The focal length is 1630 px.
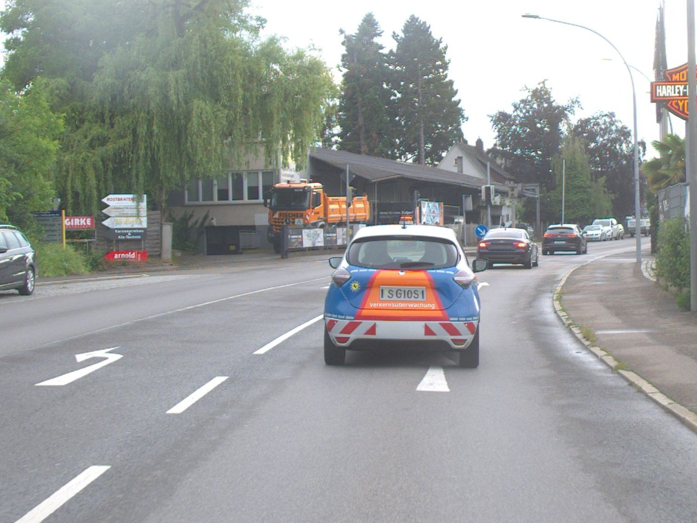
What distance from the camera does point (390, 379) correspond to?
1653 cm

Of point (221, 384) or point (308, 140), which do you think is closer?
point (221, 384)

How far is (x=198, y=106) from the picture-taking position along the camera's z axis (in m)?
68.3

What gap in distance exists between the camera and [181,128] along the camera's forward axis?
68.7 m

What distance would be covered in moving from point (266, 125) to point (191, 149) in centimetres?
459

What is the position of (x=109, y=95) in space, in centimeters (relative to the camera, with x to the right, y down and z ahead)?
(-1010, -696, 6919)

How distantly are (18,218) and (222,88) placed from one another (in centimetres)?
2684

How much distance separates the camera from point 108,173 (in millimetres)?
67583

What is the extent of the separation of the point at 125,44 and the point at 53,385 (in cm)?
6183

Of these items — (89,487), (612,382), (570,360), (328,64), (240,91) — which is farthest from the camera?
(328,64)

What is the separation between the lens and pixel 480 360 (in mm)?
16933

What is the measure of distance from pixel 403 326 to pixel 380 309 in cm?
31

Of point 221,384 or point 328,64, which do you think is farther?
point 328,64

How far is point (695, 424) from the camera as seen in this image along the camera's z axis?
12.4 meters

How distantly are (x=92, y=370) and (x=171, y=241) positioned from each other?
5260 cm

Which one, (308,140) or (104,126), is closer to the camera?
(104,126)

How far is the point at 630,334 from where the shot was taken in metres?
21.4

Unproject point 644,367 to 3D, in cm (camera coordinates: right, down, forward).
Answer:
(310, 110, 1702)

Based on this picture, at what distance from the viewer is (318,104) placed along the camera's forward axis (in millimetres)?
72614

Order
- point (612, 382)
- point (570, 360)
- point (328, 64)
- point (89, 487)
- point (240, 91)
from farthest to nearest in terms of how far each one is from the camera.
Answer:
point (328, 64) → point (240, 91) → point (570, 360) → point (612, 382) → point (89, 487)

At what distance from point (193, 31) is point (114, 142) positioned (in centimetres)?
615

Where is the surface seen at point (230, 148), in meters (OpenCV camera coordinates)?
(-5.00, -4.75, 68.77)

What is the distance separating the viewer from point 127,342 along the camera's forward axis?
2060 centimetres
